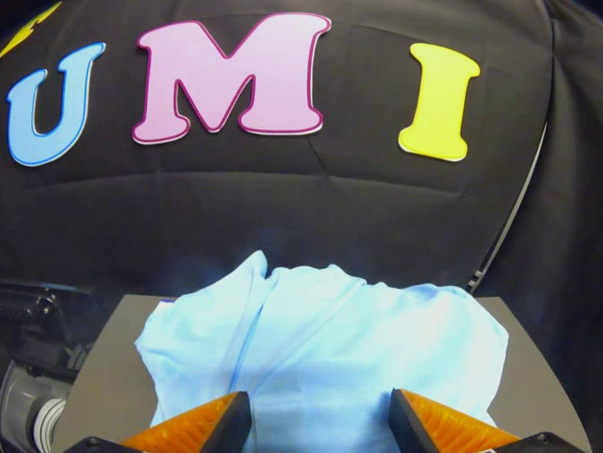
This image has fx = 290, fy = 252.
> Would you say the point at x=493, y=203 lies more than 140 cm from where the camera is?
Nope.
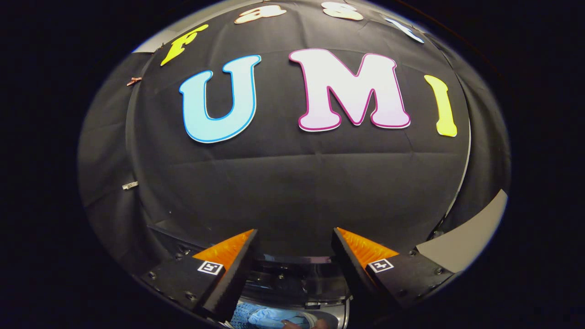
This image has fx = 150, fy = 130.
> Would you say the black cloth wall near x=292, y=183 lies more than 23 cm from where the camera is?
Yep.
